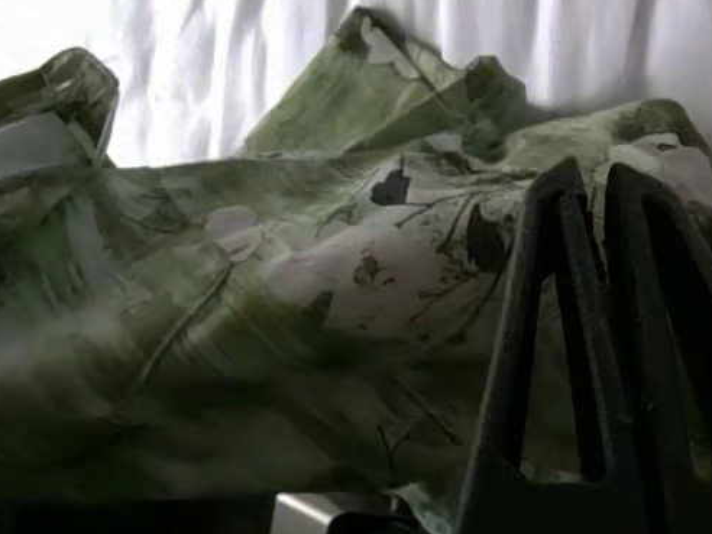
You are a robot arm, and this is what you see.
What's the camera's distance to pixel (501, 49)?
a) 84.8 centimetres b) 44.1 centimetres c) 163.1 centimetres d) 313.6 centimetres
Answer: b
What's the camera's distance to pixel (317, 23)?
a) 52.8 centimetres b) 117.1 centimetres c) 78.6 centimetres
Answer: a
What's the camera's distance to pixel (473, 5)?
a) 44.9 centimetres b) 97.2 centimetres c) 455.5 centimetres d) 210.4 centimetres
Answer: a
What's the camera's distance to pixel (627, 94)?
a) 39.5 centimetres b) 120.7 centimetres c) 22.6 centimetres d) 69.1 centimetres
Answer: a
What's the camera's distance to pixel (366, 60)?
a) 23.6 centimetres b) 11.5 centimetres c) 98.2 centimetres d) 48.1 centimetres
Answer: d
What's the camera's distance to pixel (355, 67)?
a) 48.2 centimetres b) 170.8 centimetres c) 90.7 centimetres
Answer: a
